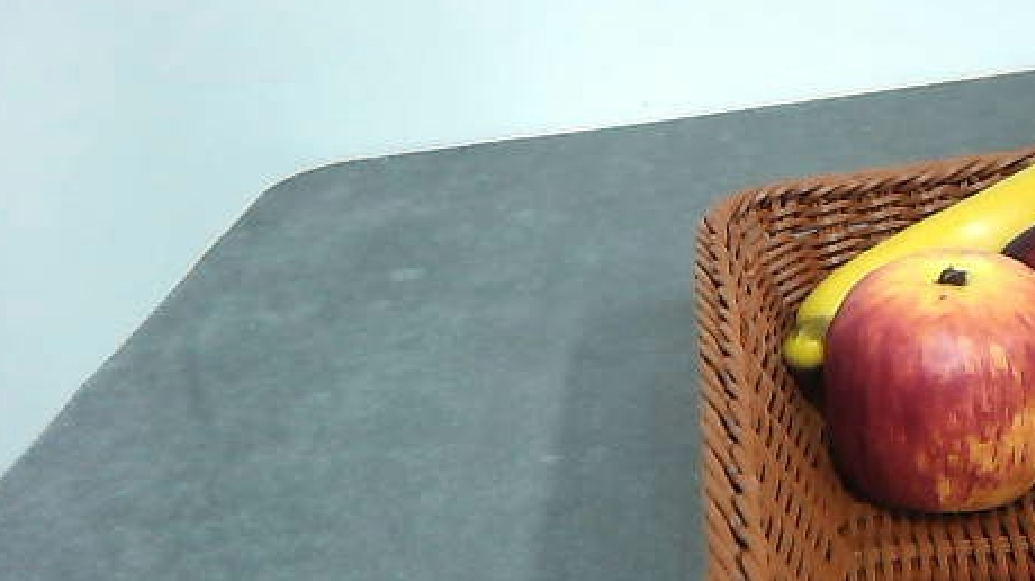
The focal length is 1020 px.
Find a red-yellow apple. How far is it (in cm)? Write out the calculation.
Pixel: (952, 359)
Edge pixels: (950, 251), (950, 512)
Size in pixels = 512 − 251 = 261 px
Physical size ≈ 7.4 cm
Depth = focal length × physical size / size in pixels = 1020 × 7.4 / 261 = 28.9 cm
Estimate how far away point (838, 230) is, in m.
0.405
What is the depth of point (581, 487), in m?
0.353
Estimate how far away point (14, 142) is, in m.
0.689
